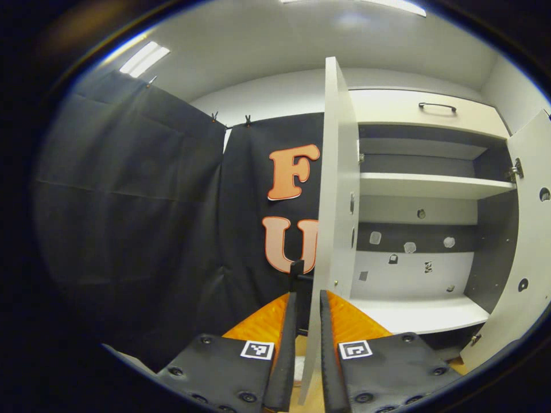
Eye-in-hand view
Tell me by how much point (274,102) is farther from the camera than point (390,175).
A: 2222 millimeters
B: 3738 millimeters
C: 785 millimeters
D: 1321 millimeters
C
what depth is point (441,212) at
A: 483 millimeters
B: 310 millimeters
A
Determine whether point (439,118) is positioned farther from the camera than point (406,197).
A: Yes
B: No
B
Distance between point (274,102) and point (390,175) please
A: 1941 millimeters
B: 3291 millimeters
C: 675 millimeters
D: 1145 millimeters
D
